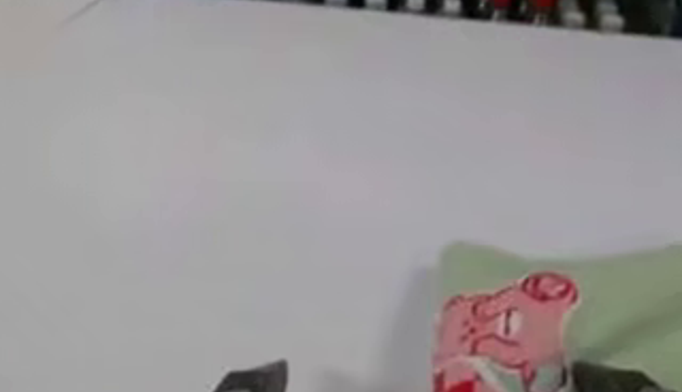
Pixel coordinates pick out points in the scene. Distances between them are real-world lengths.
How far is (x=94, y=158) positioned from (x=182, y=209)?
70mm

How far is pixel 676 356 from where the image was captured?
0.249m

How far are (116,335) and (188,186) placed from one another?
0.103 metres

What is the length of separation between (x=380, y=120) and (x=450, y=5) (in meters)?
0.930

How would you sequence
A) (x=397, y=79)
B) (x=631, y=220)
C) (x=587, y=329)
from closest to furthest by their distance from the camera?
1. (x=587, y=329)
2. (x=631, y=220)
3. (x=397, y=79)

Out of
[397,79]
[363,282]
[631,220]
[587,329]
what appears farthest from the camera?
[397,79]

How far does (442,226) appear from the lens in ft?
1.108

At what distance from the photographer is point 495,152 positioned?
1.293ft

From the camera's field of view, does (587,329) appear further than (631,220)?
No

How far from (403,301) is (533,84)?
0.235 metres

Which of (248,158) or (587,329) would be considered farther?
(248,158)

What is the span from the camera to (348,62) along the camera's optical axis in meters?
0.486

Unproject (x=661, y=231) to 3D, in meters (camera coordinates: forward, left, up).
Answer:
(0.336, -0.158, -0.017)

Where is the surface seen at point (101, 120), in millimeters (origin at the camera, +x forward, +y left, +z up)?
(414, 137, 43)

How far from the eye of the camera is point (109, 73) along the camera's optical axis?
1.523ft

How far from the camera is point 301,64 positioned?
0.485 m

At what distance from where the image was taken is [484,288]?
0.295 m

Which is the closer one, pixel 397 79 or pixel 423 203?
pixel 423 203

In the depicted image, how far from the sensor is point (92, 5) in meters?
0.563

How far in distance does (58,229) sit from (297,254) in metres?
0.111

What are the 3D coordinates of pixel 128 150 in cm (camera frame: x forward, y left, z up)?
(38.9, 11.4, 2.5)

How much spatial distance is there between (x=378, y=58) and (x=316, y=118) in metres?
0.096

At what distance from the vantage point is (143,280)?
30.3 cm
